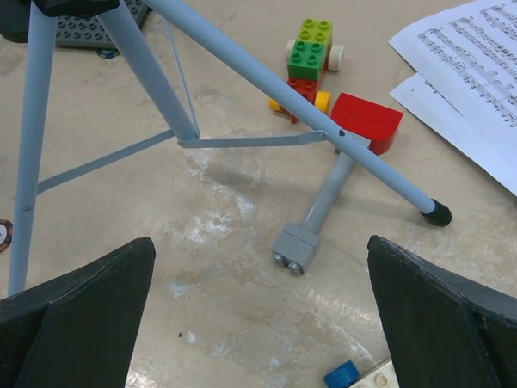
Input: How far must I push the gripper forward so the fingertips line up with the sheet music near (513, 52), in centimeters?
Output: Roughly 28.8 centimeters.
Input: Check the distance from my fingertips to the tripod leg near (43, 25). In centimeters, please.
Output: roughly 17.0 centimeters
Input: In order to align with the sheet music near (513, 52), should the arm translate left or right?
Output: Right for the sheet music near (513, 52).
